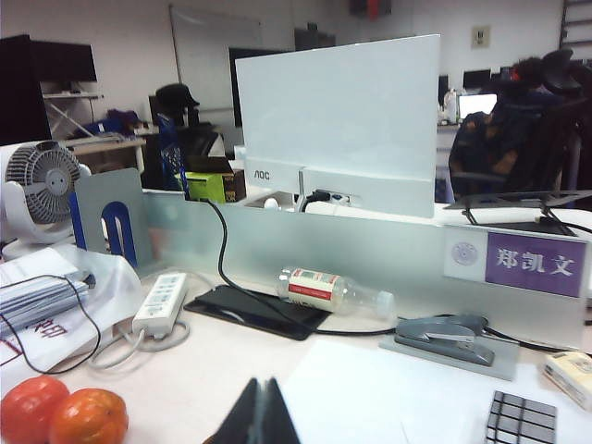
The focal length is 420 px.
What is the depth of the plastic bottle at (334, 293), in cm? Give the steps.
True span ~ 20.9 cm
Edges: (278, 282), (394, 305)
Span in the image = sqrt((394 - 278)**2 + (305 - 282)**2) = 118 px
Distance from the camera = focal length * true span / span in the image = 420 * 20.9 / 118 = 74.4 cm
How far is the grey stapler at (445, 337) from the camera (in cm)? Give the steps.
True span ~ 5.6 cm
Edges: (442, 354), (451, 316)
Span in the image = sqrt((451 - 442)**2 + (354 - 316)**2) = 39 px
Distance from the camera = focal length * true span / span in the image = 420 * 5.6 / 39 = 60.3 cm
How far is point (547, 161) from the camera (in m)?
1.361
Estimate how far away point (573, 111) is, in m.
1.301
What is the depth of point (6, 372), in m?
0.593
